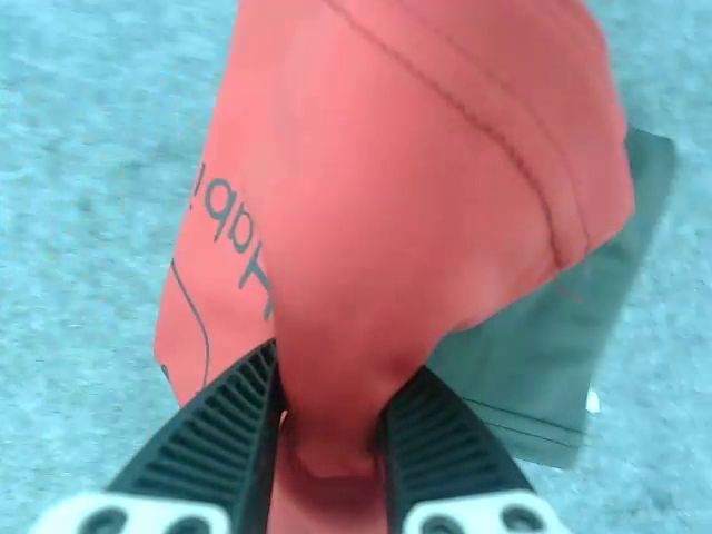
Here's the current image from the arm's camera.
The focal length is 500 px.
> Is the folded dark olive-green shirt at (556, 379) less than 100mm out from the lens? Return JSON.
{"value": false}
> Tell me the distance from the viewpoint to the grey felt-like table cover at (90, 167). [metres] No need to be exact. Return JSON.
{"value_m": 0.26}
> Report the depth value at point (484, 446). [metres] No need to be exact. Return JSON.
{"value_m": 0.09}
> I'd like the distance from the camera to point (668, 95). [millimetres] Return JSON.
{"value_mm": 284}
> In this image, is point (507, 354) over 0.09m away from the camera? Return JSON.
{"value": true}
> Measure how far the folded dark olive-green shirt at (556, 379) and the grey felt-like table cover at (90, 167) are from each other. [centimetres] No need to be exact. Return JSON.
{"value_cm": 25}
